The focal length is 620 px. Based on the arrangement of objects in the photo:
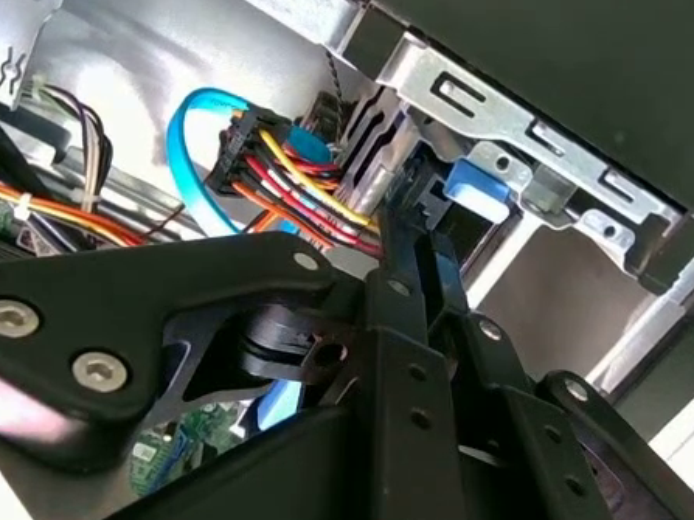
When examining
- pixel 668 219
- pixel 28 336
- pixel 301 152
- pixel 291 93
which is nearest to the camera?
pixel 28 336

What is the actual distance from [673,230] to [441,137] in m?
0.062

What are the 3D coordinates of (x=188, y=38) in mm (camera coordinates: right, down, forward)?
(-72, -101, 287)

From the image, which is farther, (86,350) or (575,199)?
(575,199)

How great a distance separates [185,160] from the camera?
15.4cm

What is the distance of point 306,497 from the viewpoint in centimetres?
7.1

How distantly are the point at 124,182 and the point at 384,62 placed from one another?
22.2cm

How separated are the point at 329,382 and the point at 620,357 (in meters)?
0.099

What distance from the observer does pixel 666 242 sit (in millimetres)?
152

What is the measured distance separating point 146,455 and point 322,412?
326mm

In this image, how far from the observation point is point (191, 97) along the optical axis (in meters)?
0.172

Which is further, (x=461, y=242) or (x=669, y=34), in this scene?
(x=461, y=242)

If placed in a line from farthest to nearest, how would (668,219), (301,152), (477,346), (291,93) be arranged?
(291,93)
(301,152)
(668,219)
(477,346)

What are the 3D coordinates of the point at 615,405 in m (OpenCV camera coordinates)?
(0.075, 0.041, 0.167)

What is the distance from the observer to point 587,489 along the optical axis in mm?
81

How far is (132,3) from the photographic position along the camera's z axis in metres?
0.280

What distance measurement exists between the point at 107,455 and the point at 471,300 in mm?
121

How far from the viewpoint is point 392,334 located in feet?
0.326

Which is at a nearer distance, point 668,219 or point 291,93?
point 668,219

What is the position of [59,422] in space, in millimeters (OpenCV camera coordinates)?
(-31, 18, 66)

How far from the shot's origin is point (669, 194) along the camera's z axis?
0.465ft

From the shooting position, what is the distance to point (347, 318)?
0.366 feet

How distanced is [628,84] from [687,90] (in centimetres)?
1.3
